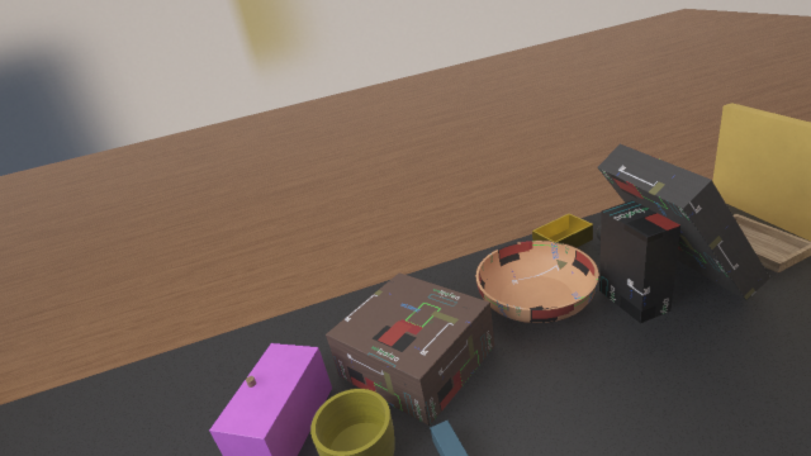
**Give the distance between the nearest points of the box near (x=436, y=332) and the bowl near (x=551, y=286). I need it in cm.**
About 3.3 centimeters

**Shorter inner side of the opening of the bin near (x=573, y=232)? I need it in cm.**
About 5.1 centimeters

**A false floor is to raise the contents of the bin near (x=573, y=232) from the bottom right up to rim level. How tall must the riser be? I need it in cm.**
About 3.0 centimeters

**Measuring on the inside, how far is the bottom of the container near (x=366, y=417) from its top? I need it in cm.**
About 5.0 centimeters

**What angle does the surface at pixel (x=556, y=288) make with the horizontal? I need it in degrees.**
About 1 deg

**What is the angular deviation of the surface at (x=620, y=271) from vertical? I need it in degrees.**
About 0 deg

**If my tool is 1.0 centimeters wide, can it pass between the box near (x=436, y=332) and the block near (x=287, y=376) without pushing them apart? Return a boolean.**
True

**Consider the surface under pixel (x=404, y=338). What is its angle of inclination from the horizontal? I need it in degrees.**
About 0 deg

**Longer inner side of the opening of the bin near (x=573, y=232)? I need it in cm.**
About 8.2 centimeters

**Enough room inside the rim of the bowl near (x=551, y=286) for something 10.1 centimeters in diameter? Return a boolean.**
True

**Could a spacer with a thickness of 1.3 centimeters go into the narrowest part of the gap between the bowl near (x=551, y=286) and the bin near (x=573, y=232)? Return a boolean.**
True

